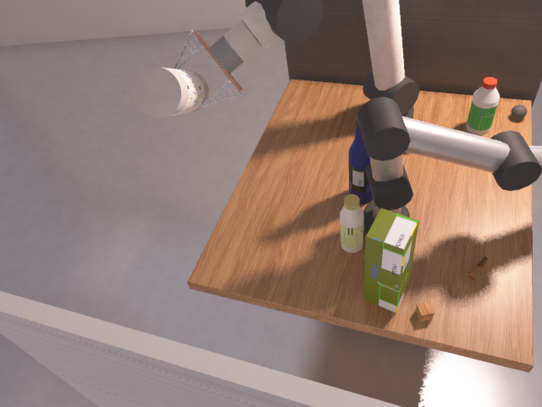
Q: checking depth order, the ball seen at (x=518, y=112) or the bottle seen at (x=351, y=225) nearer the camera?
A: the bottle
Q: How far back from the lens is the box seen at (x=389, y=259)?
A: 764 mm
Q: Please tell me the depth of the block seen at (x=424, y=311) as seen from the camera.
A: 852 mm
Q: distance camera point (x=236, y=110)
A: 2725 mm
